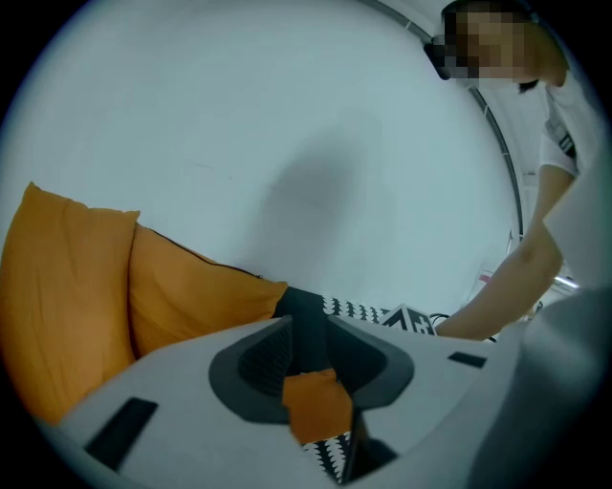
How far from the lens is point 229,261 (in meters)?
0.43

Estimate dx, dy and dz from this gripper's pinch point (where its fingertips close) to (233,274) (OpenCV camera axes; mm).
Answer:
(-186, 18, 214)

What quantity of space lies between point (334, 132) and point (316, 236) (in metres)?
0.36

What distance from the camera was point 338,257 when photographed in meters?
0.50

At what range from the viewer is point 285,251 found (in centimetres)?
46.4

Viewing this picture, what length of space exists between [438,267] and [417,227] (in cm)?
32.5

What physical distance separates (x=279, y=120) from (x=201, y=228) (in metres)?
0.43

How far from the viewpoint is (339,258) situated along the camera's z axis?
1.657 feet

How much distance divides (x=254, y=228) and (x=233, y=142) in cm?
28.3

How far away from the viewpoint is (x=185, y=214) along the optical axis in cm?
37.5

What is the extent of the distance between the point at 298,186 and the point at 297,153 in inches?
4.28

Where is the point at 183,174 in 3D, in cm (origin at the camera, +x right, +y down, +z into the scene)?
(-39.5, -22.8, 34.7)

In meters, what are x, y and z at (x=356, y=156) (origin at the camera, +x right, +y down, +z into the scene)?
(0.170, -0.309, 0.436)

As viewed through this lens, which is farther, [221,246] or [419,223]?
[419,223]

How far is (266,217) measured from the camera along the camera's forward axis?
43.1 cm

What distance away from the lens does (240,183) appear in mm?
395

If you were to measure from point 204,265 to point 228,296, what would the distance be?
101 millimetres

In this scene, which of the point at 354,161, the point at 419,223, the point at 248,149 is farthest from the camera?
the point at 419,223

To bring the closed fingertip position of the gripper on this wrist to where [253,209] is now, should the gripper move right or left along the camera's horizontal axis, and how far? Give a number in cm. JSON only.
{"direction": "left", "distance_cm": 17.0}

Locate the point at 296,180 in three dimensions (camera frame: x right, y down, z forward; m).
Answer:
(-0.031, -0.201, 0.424)

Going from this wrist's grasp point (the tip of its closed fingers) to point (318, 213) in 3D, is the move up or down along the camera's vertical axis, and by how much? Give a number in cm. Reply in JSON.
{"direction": "up", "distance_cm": 15.7}

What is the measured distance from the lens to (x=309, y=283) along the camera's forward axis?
1.646 ft

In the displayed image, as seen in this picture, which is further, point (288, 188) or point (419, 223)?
point (419, 223)

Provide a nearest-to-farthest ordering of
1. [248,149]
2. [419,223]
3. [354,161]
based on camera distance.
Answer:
[248,149], [354,161], [419,223]

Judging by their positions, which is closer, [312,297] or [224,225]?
[224,225]

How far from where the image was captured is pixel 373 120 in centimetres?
41.3

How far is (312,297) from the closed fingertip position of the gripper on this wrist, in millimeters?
404
